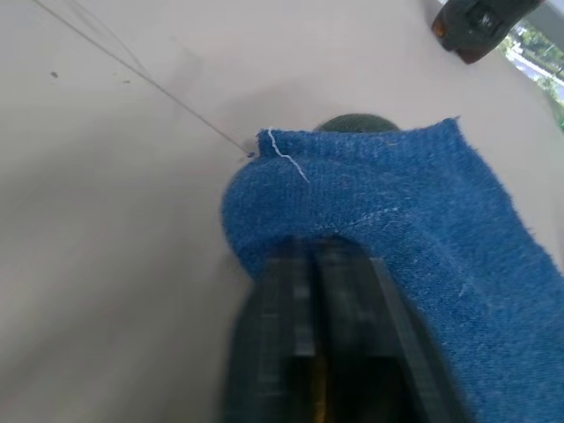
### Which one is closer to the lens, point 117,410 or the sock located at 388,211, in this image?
point 117,410

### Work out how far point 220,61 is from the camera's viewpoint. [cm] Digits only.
14.6

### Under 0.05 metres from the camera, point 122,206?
No

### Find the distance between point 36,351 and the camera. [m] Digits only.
0.071

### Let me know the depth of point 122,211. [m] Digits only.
0.093

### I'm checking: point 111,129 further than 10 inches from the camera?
No

